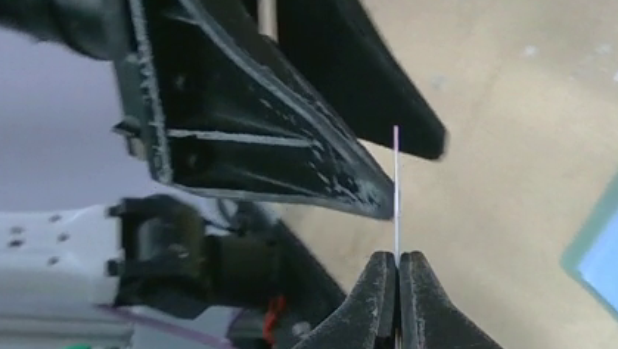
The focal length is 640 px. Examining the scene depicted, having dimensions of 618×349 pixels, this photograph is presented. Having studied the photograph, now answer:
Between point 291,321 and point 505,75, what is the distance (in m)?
0.28

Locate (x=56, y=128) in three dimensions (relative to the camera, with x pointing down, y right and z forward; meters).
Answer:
(-0.050, -0.277, 0.764)

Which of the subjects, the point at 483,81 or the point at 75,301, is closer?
the point at 483,81

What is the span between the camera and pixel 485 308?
0.39m

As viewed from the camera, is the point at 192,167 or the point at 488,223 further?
the point at 488,223

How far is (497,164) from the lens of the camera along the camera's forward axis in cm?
39.8

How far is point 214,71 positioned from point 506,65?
0.25 m

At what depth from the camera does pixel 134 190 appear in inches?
32.87

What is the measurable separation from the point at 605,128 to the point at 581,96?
27mm

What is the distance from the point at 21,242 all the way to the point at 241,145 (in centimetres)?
31.0

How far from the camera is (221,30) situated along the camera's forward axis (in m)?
0.19

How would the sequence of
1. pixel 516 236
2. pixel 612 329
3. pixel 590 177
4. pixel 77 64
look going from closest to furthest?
pixel 612 329
pixel 590 177
pixel 516 236
pixel 77 64

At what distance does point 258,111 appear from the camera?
0.705 ft

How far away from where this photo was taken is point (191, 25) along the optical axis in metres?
0.20

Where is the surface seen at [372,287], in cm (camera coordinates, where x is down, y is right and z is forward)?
(2.1, 1.2, 11.5)

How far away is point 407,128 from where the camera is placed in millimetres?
244

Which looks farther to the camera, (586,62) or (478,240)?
(478,240)

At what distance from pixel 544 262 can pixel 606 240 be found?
0.139 ft

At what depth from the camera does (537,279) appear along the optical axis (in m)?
0.36

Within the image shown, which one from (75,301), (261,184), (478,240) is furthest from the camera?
(75,301)

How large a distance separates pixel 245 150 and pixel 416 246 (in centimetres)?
24.9

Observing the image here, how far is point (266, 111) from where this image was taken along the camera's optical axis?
0.21m

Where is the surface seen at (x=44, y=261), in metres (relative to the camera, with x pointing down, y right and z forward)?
(0.061, -0.181, 0.473)
